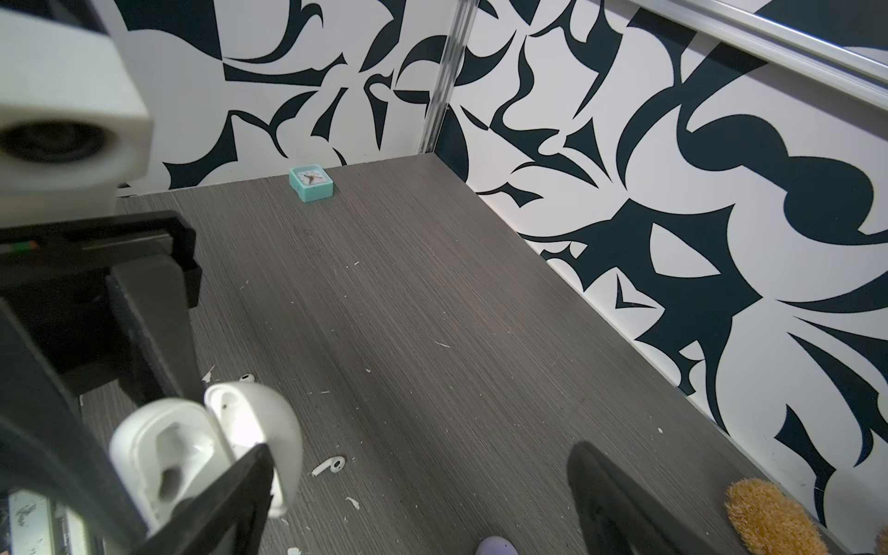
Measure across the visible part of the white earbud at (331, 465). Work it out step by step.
Actual span ≈ 3.3 cm
Endpoints: (312, 470), (345, 462)
Apparent span = √((345 - 312)² + (470 - 462)²) = 34 px
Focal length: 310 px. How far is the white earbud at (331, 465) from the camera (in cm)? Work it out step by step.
Distance = focal length × actual span / apparent span = 310 × 3.3 / 34 = 30.1 cm
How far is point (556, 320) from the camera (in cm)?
55.9
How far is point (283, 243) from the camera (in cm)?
49.3
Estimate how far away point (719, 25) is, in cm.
39.6
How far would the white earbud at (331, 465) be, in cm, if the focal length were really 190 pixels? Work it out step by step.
Distance = focal length × actual span / apparent span = 190 × 3.3 / 34 = 18.4 cm
